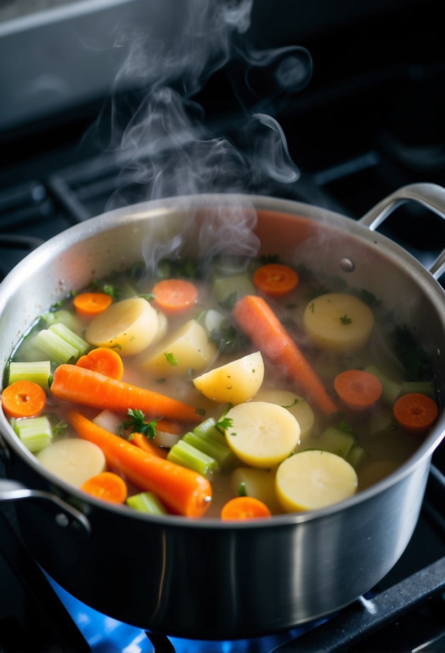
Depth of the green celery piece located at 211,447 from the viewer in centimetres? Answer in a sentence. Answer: The camera depth at the green celery piece located at 211,447 is 62.7 cm.
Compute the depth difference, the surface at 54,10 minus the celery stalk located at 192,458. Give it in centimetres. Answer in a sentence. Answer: The distance from the camera to the surface at 54,10 exceeds that to the celery stalk located at 192,458 by 21.5 cm.
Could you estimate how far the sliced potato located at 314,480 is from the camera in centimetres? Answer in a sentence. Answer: The depth of the sliced potato located at 314,480 is 59.0 cm.
